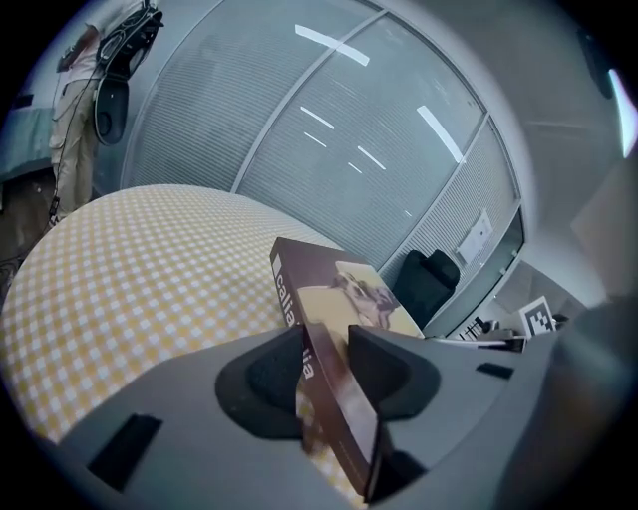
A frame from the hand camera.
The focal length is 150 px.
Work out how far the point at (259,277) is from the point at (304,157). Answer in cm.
71.9 cm

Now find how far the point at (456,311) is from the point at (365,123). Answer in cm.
260.5 cm

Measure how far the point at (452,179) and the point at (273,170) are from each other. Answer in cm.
117.1 cm

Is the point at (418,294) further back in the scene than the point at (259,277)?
Yes

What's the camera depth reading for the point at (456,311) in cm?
171.3 cm

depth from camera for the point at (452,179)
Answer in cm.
78.3 cm

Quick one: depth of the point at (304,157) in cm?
72.0 cm

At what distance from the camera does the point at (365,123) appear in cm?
64.9 cm

